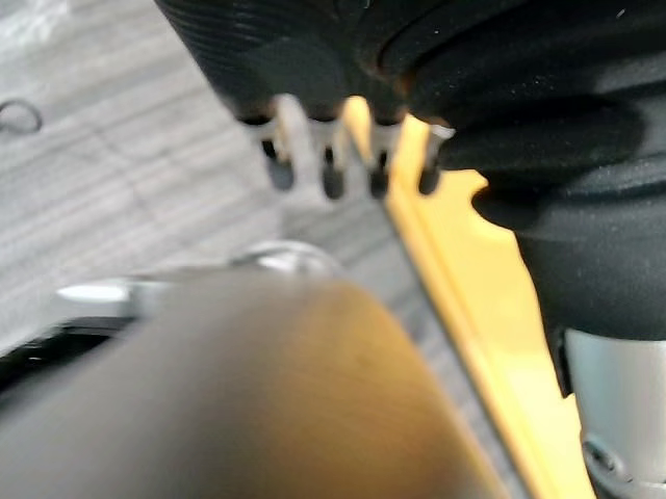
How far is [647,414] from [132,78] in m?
0.66

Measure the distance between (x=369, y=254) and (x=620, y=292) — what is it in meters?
0.51

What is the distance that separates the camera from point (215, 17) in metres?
0.07

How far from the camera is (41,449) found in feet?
0.28

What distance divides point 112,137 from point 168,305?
0.48 m

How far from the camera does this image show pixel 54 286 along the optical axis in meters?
0.47

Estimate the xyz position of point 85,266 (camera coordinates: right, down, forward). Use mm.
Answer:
(-391, 11, 476)

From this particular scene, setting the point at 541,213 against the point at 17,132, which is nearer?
the point at 541,213

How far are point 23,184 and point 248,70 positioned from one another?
583mm

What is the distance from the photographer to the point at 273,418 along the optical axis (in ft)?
0.29

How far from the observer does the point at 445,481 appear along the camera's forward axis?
0.305 ft

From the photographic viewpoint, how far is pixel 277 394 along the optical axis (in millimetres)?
91

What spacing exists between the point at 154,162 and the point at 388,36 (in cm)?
54.6

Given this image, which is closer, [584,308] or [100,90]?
[584,308]

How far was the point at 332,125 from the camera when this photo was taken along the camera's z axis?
121mm

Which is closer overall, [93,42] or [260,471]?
[260,471]

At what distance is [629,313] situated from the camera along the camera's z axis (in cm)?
7.5

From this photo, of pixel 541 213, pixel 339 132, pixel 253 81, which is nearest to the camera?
pixel 541 213

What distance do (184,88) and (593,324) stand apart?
60.7 centimetres

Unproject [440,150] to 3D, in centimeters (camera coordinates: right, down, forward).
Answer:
(2.3, -2.6, 7.4)

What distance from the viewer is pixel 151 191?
1.623 ft

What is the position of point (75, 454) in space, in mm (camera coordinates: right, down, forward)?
(-73, 54, 84)

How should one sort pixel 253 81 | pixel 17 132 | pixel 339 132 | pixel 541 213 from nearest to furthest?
pixel 541 213 → pixel 253 81 → pixel 339 132 → pixel 17 132
